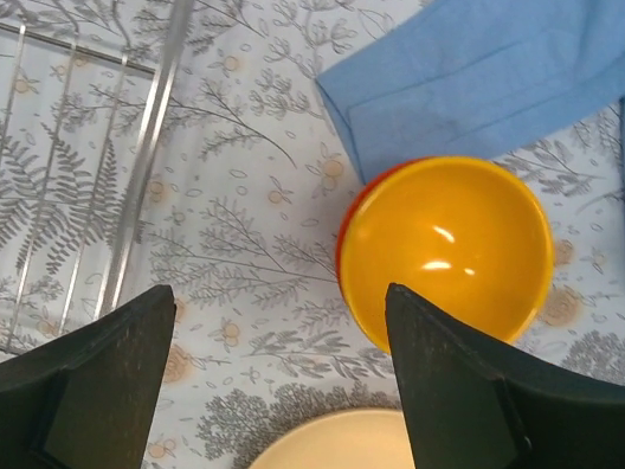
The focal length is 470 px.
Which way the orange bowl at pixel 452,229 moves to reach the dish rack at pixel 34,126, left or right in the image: left.
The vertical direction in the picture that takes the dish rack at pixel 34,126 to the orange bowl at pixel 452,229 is down.
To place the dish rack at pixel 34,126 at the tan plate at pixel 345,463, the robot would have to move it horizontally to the right in the image.
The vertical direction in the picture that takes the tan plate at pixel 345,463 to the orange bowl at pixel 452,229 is up.
